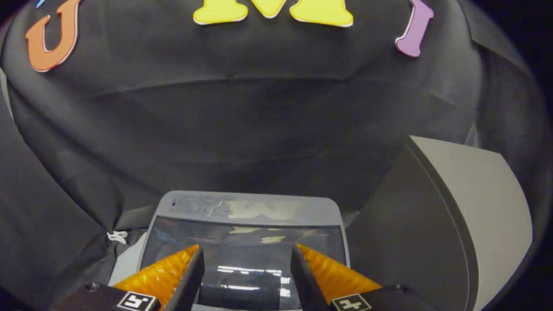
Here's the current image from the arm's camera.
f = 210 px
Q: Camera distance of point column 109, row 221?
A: 30.1 inches
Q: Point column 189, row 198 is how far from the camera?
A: 13.6 inches
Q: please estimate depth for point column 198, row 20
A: 13.3 inches
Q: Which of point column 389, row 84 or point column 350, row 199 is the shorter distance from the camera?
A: Point column 389, row 84
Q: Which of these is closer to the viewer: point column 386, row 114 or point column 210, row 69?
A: Point column 210, row 69
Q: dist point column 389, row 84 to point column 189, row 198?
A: 25.4 inches
